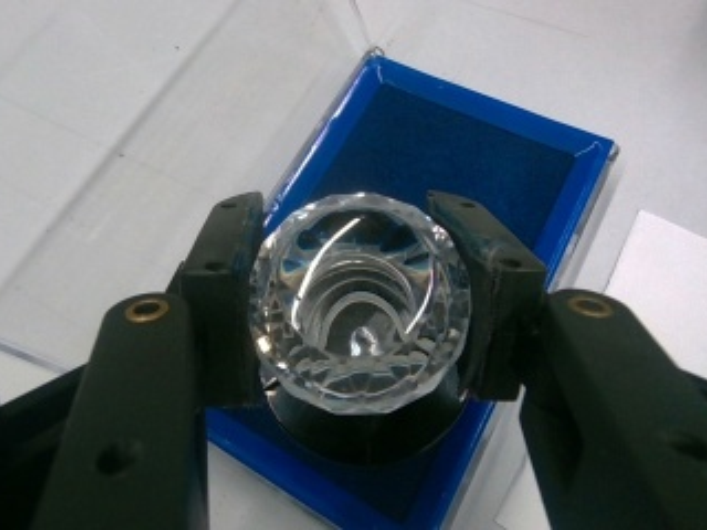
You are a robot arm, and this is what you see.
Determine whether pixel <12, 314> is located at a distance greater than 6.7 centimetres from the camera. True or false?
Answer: True.
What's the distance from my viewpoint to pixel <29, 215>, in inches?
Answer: Around 6.6 inches.
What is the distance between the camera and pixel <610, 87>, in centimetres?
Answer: Around 17.5 centimetres.
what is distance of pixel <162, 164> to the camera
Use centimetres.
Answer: Around 17.3 centimetres.
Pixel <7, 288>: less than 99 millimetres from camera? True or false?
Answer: False.
